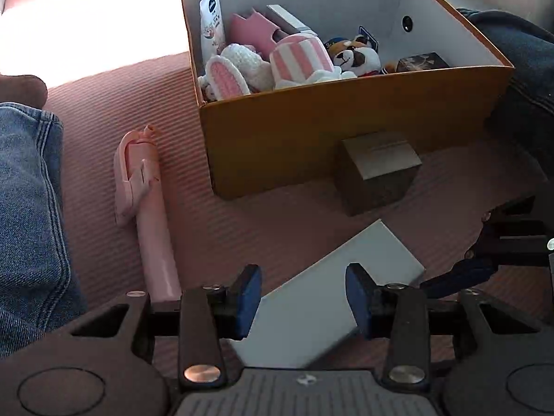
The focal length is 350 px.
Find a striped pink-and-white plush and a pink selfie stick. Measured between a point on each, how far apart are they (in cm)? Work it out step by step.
Striped pink-and-white plush: at (300, 55), depth ≈ 28.2 cm
Pink selfie stick: at (139, 199), depth ≈ 26.4 cm
Difference in the image plane ≈ 18.0 cm
Depth difference = 28.2 - 26.4 = 1.8 cm
Distance = √(difference in the image plane² + depth difference²) = √(18.0² + 1.8²) = 18.1 cm
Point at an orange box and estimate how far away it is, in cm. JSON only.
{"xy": [271, 139], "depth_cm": 26.1}
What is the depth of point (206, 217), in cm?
30.2
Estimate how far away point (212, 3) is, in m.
0.320
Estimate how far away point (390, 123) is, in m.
0.298
